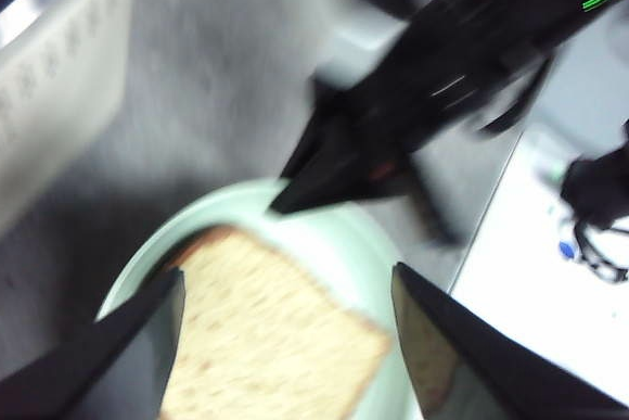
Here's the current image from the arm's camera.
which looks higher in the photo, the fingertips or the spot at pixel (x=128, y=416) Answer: The fingertips are higher in the photo.
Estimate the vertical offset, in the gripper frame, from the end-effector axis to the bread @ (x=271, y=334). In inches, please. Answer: For the arm to point straight at the bread @ (x=271, y=334), its up/down shift in the gripper's frame is 3.6 inches down.
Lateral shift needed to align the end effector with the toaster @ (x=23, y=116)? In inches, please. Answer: 4.6 inches to the left to line up with the toaster @ (x=23, y=116).
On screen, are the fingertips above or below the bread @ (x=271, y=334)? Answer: The fingertips appear above the bread @ (x=271, y=334) in the photo.
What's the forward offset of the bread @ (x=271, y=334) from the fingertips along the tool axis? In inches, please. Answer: Close to 3.5 inches.
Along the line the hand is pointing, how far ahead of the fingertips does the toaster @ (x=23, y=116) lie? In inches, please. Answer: The toaster @ (x=23, y=116) is 4.0 inches ahead.
